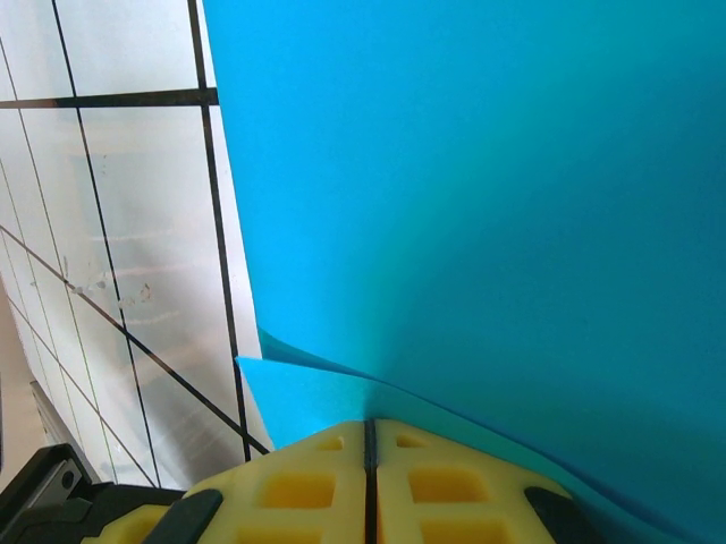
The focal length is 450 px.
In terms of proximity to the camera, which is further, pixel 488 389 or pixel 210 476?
pixel 210 476

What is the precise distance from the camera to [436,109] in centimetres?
6.4

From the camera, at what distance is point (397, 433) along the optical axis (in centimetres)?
8.1

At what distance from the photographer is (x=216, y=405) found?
153 millimetres

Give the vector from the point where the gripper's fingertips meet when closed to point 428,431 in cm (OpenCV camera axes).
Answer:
(1.0, -0.6, -1.2)

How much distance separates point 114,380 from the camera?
250mm

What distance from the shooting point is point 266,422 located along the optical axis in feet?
0.401

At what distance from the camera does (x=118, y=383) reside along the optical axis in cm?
24.4

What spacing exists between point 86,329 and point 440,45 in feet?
0.905

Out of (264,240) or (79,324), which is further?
(79,324)

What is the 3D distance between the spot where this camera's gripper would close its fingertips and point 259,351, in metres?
0.044

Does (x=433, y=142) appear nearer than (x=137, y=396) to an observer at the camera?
Yes

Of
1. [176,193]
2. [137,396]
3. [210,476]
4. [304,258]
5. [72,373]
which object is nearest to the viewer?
[304,258]

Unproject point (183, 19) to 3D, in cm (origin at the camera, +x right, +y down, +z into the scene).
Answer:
(-4.2, -6.0, 10.4)

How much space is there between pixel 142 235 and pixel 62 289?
166 millimetres

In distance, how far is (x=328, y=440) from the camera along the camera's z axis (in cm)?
7.9

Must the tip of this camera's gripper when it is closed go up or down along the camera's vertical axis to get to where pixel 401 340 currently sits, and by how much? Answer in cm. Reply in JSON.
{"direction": "up", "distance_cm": 2.3}

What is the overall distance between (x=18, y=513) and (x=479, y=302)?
16.4cm

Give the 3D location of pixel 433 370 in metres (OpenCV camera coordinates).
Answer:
(0.012, 0.016, 0.077)

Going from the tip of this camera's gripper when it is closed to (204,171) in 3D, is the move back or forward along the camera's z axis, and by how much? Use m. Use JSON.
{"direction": "forward", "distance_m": 0.023}

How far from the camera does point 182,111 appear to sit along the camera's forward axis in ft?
0.380

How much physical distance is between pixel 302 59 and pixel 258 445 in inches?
4.36

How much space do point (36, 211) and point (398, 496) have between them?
0.306 m

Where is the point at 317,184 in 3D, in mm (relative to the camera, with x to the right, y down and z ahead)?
(-9, -18, 86)

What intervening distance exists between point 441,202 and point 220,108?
63 millimetres

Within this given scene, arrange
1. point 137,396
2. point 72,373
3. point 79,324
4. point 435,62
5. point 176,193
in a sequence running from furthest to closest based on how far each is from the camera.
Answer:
point 72,373, point 79,324, point 137,396, point 176,193, point 435,62

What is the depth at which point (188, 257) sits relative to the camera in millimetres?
136
